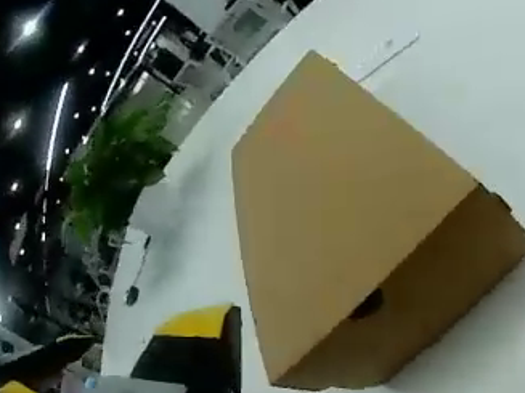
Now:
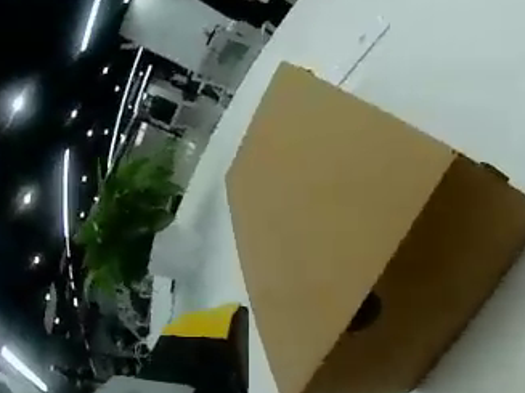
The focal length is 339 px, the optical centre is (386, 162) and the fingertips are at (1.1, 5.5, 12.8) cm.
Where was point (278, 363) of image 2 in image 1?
[267, 340]
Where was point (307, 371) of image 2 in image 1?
[297, 352]
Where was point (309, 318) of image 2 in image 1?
[309, 303]
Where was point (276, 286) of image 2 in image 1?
[274, 274]
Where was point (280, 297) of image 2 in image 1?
[277, 285]
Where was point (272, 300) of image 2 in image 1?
[268, 286]
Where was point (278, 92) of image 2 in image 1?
[302, 80]
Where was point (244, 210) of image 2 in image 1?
[250, 188]
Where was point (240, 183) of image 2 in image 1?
[247, 163]
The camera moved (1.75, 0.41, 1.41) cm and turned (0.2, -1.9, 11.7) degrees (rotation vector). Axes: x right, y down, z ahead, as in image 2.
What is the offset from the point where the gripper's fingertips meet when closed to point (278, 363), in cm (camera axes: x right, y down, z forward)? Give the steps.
Match in image 1: (267, 340)
Lens distortion: too large to triangulate
Estimated depth ≈ 15.3 cm
Right of the camera ≈ -5.9 cm
Down from the camera ≈ 10.9 cm
From the fingertips = (right, down, depth) - fingertips = (-5.9, 10.9, 15.3) - (1.1, 5.5, 12.8) = (-7.0, 5.4, 2.5) cm
Between the fingers? no
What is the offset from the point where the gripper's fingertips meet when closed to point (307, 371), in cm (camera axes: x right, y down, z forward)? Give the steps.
Match in image 1: (297, 352)
Lens distortion: too large to triangulate
Estimated depth ≈ 13.3 cm
Right of the camera ≈ -3.7 cm
Down from the camera ≈ 9.7 cm
From the fingertips = (right, down, depth) - fingertips = (-3.7, 9.7, 13.3) - (1.1, 5.5, 12.8) = (-4.8, 4.2, 0.5) cm
Between the fingers? no
